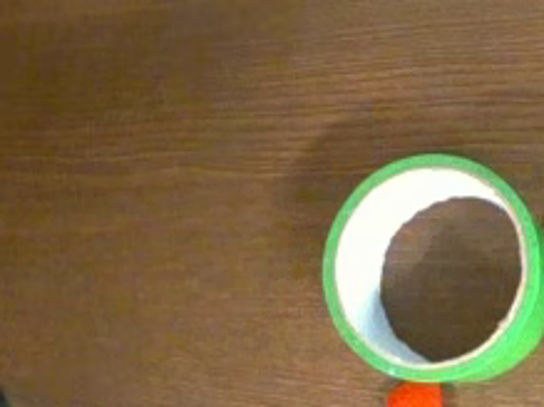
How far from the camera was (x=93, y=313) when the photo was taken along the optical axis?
45.8 centimetres

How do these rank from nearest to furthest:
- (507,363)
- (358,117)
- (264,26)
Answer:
(507,363) → (358,117) → (264,26)

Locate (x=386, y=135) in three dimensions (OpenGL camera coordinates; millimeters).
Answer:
(57, 34, -398)

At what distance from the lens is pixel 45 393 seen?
0.461 m

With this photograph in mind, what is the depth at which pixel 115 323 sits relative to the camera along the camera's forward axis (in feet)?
1.474

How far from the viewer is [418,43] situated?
0.401 meters

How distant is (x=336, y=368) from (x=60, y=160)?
0.705 ft

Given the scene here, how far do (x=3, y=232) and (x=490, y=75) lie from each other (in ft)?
0.973

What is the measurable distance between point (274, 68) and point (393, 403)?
187 millimetres

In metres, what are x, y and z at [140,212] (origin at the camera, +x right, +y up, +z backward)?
(-0.069, -0.004, -0.459)

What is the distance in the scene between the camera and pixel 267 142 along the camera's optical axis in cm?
43.1

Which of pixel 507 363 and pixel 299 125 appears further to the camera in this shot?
pixel 299 125

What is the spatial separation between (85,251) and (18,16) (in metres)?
0.175

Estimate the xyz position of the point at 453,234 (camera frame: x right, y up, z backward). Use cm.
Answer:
(8.5, -1.4, -37.0)

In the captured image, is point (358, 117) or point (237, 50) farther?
point (237, 50)

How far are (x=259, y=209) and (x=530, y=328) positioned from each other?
161 millimetres

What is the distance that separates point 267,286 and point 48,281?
137mm

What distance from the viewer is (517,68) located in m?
0.372

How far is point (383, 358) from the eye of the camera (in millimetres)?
324

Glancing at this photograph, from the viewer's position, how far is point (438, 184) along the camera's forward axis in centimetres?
35.0

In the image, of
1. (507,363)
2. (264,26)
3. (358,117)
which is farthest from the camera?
(264,26)

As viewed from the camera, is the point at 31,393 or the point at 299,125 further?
the point at 31,393

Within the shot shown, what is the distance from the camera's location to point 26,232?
49.4 centimetres
